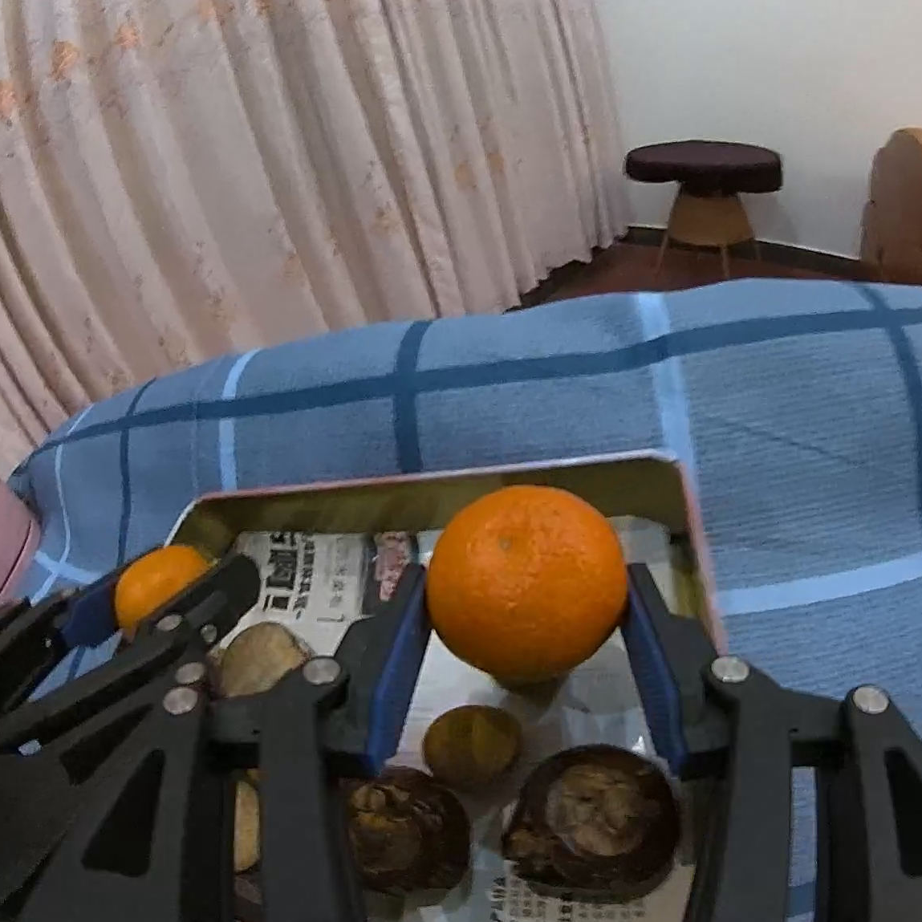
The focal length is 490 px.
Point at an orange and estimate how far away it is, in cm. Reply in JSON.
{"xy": [529, 564], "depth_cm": 9.8}
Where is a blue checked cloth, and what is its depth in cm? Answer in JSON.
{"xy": [886, 452], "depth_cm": 15.1}
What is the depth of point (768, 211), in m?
1.870
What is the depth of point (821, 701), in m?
0.066
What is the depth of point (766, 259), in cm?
192.6
